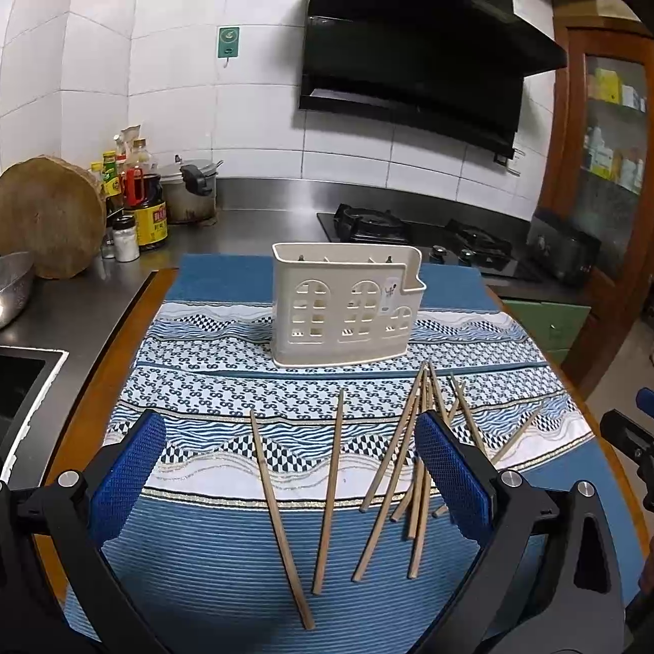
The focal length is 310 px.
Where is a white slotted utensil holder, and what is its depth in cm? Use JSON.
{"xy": [346, 303], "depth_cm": 34.9}
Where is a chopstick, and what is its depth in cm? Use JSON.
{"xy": [279, 532], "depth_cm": 22.5}
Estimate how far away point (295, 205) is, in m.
1.08
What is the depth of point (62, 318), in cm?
47.8
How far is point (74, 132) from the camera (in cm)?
55.5
